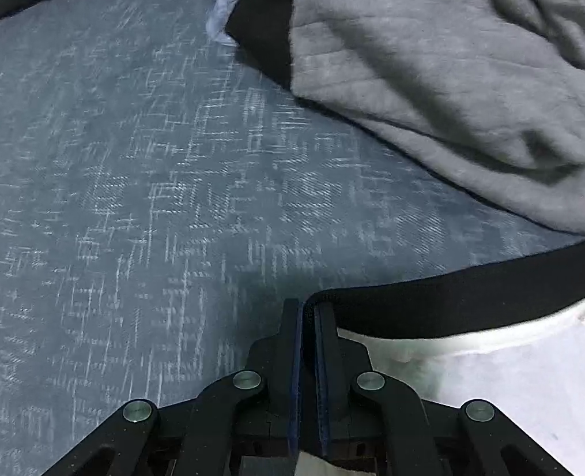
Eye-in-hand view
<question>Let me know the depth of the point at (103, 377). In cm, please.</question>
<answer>13.1 cm.</answer>
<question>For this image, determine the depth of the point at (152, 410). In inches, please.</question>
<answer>2.4 in.</answer>
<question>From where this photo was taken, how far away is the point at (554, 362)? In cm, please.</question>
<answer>11.8 cm.</answer>
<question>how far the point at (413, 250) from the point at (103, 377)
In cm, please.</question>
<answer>15.5 cm.</answer>
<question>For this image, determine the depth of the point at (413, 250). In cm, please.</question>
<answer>16.5 cm.</answer>
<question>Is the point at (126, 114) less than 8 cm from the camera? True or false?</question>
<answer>False.</answer>
